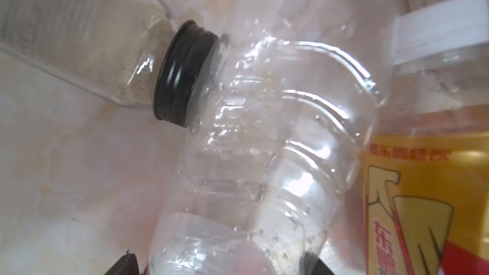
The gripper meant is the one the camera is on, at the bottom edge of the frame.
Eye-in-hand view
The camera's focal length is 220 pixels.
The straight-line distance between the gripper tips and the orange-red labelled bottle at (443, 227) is 8 centimetres.
